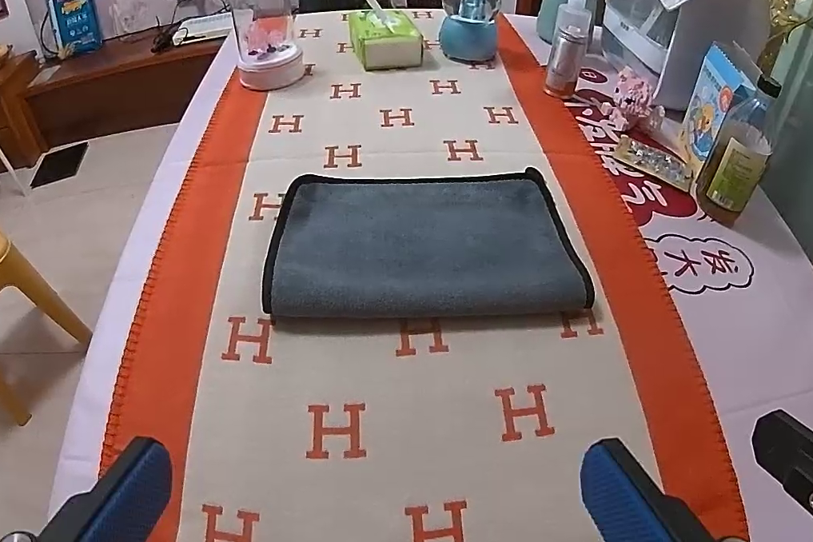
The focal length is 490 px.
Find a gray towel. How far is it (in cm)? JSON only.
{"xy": [438, 247], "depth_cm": 46.9}
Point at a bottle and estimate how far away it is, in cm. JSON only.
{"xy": [735, 164], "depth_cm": 44.8}
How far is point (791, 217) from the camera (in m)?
0.624
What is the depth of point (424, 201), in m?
0.513
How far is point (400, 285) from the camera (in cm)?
43.0
